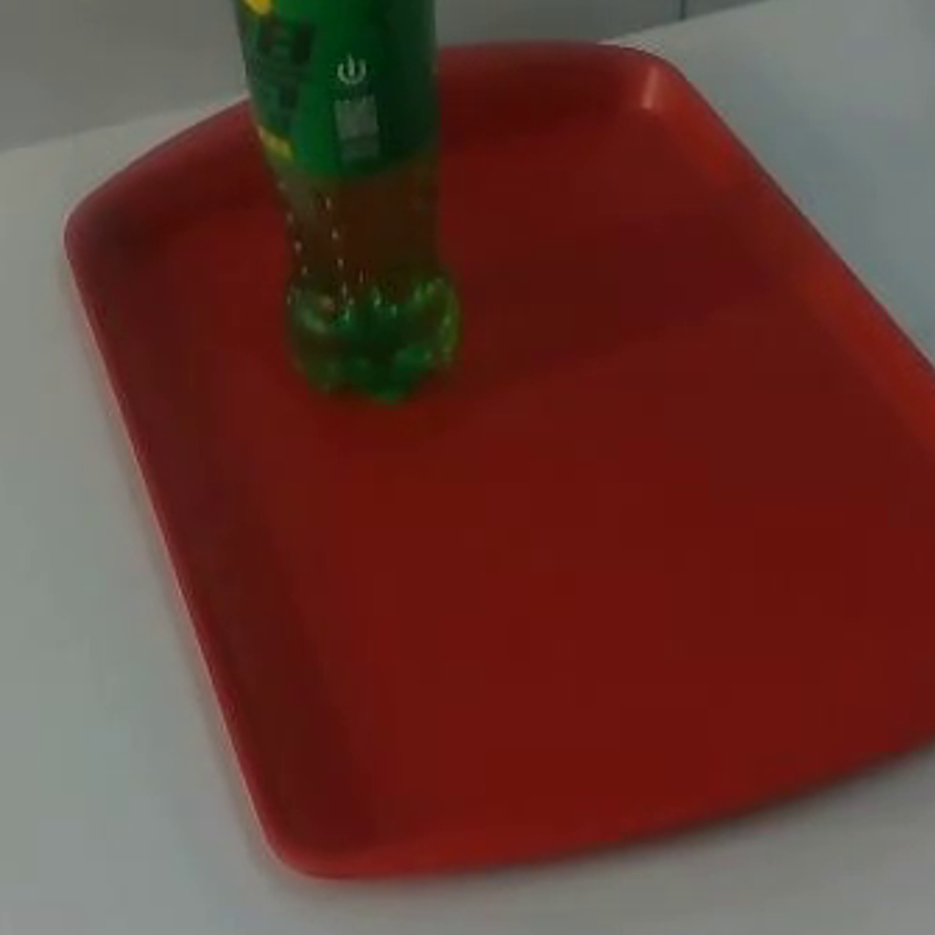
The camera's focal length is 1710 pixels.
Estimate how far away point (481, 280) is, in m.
0.635
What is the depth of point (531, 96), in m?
0.688
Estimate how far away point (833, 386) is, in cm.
57.9
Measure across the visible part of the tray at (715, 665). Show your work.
Physical span ≈ 25.8 cm
Edge pixels: (173, 567), (894, 322)
Span in pixels = √((894 − 173)² + (567 − 322)²) = 761 px
